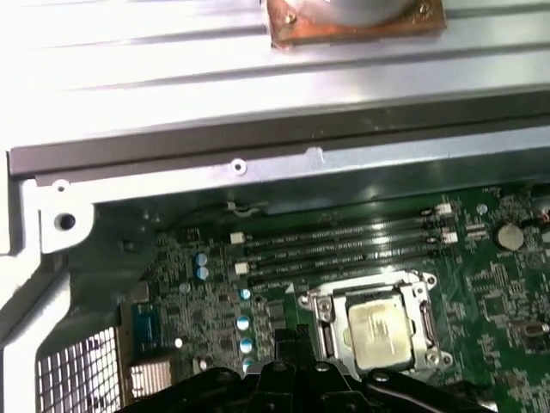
What depth would a depth sensor at the camera report for the spot at pixel (341, 172)? Answer: Approximately 0.103m.
What depth would a depth sensor at the camera report for the spot at pixel (82, 209)? Answer: Approximately 0.096m.
What depth would a depth sensor at the camera report for the spot at pixel (465, 82)? Answer: Approximately 0.300m.
What depth would a depth sensor at the camera report for the spot at pixel (337, 21)? Answer: Approximately 0.284m.
What depth would a depth sensor at the camera report for the spot at pixel (265, 298)? Answer: Approximately 0.239m.
What depth would a depth sensor at the camera report for the spot at pixel (348, 333)? Answer: Approximately 0.234m.
In this picture, how far from the camera is the spot at pixel (31, 21)? Answer: Approximately 0.280m.
